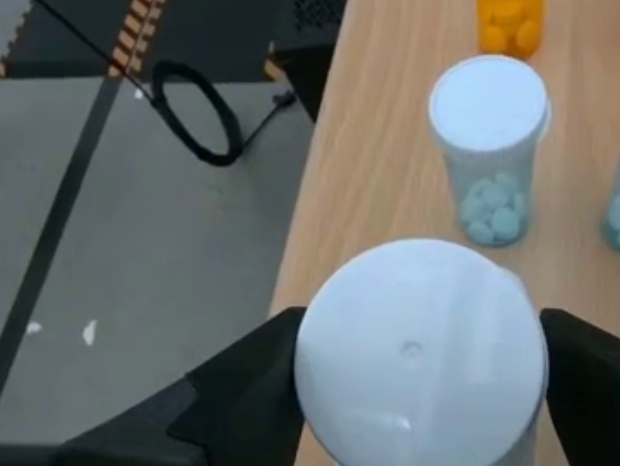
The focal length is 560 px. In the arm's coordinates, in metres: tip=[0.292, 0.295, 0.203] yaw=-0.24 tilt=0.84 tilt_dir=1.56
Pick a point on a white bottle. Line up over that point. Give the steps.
White bottle: at (420, 367)
Where the gripper would land: (424, 342)
Error right in the image ≈ 0.003 m
Error up in the image ≈ -0.011 m
Image right, in the arm's axes = (cos(yaw), sin(yaw)) = (cos(-0.24), sin(-0.24)) = (0.971, -0.238)
Image up, in the arm's axes = (-sin(yaw), cos(yaw)) = (0.238, 0.971)
Move = error right × image right + error up × image up = 0.003 × (0.971, -0.238) + (-0.011) × (0.238, 0.971) = (0.000, -0.011) m
Target = tip + move = (0.292, 0.295) + (0.000, -0.011) = (0.292, 0.284) m
Length of the move = √(0.000² + (-0.011)²) = 0.011 m
Already lined up (within 0.02 m)? 0.011 < 0.02, so yes
